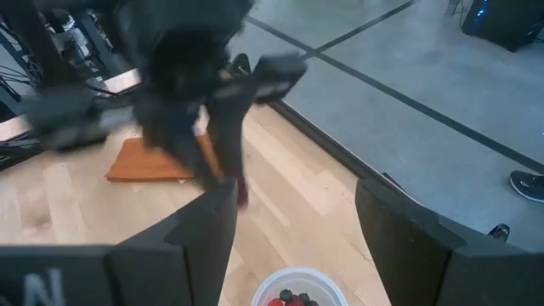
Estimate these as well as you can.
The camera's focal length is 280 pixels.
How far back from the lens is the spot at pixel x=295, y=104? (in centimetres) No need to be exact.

200 centimetres.

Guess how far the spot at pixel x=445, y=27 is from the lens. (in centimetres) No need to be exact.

255 centimetres.

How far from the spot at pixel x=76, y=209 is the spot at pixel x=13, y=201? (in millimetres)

143 millimetres.

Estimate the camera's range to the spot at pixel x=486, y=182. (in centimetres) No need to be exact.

143 centimetres.

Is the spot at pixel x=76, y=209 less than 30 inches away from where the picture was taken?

Yes.

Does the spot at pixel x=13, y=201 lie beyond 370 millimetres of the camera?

Yes.

